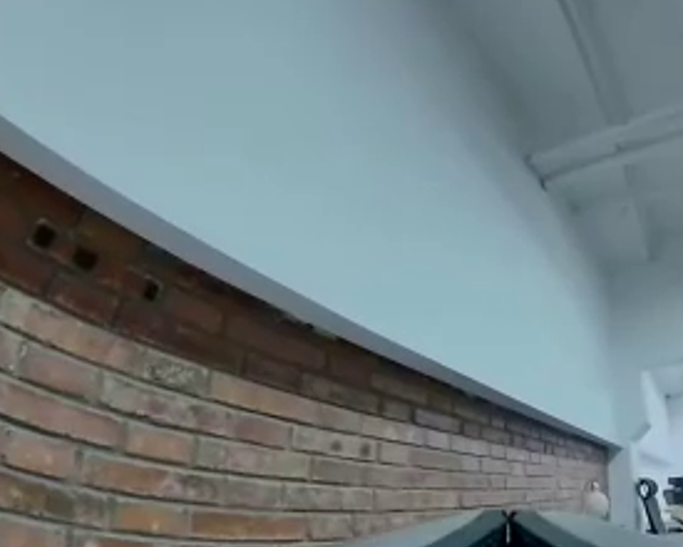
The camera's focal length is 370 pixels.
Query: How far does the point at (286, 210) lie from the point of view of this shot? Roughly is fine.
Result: ~76 centimeters.
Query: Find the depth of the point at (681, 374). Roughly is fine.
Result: ~319 centimeters.
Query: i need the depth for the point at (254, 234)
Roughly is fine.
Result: ~70 centimeters.
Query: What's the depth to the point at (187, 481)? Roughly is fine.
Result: ~62 centimeters.
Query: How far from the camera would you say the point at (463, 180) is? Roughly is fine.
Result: ~128 centimeters.
